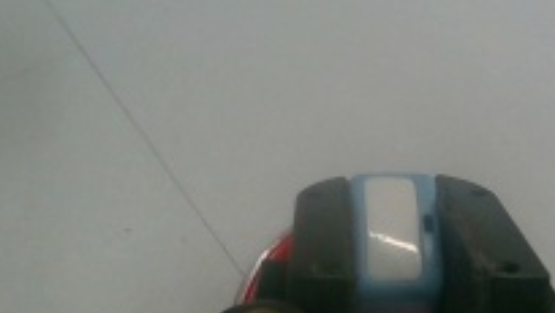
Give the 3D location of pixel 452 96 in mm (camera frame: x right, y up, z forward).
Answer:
(61, 21, 201)

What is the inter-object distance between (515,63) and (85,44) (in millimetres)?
157

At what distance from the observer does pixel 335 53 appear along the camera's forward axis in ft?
0.713

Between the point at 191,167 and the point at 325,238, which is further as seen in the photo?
the point at 191,167

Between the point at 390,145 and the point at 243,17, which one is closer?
the point at 390,145

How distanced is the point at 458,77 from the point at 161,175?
107 millimetres

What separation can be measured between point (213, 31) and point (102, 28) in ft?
0.137

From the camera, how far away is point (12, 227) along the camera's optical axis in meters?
0.180

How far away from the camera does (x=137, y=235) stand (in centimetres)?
17.5

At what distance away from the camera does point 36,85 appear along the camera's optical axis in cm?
21.6

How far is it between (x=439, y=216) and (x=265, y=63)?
137 mm

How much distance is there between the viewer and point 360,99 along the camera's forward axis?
203mm

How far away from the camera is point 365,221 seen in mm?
91

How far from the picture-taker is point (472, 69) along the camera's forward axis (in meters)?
0.208

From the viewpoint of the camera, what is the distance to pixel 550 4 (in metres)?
0.228

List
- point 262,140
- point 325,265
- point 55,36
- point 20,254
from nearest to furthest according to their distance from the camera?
point 325,265
point 20,254
point 262,140
point 55,36

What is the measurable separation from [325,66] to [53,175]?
97 mm

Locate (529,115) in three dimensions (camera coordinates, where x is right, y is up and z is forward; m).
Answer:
(0.085, 0.014, 0.193)

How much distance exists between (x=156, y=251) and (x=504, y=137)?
115 mm

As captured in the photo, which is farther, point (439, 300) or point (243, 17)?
point (243, 17)

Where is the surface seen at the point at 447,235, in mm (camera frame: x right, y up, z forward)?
(25, -12, 84)

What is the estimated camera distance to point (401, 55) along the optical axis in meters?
0.215

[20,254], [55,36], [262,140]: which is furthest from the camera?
[55,36]
